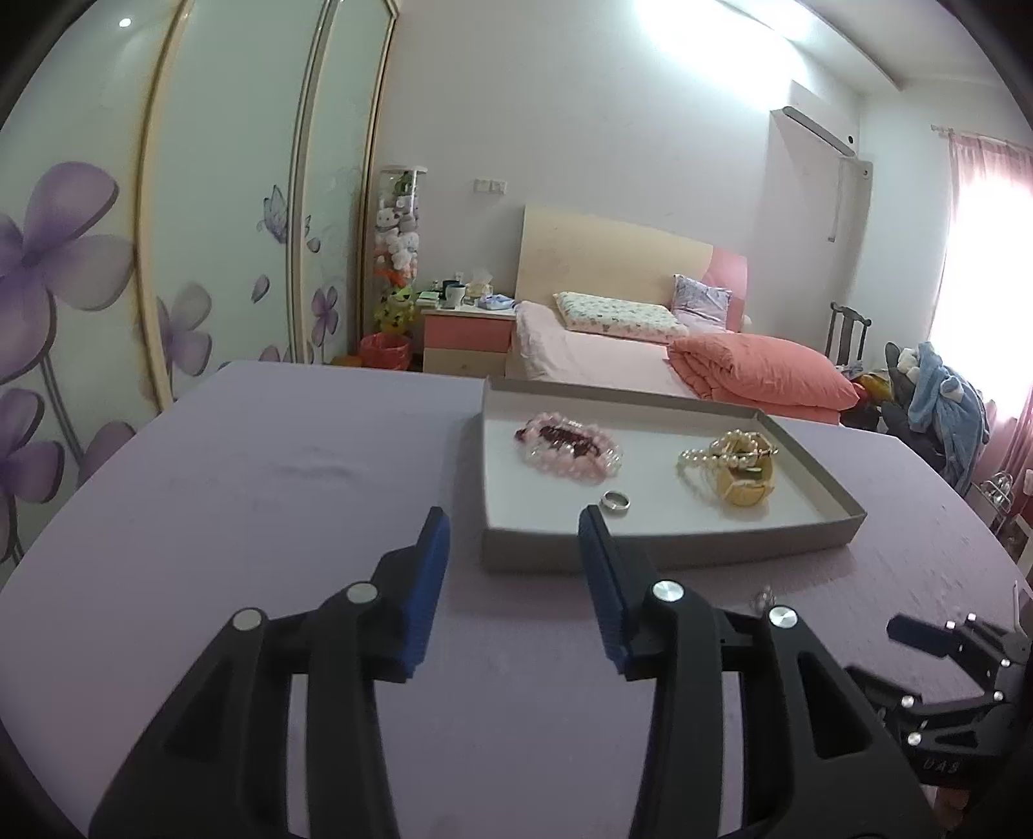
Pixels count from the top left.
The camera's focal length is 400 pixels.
- Please tell me how long the small beaded charm at (565, 446) is.
- My estimate is 9 centimeters.
- Of the tray at (676, 519) and the small beaded charm at (565, 446), which sits deeper in the scene?
- the small beaded charm
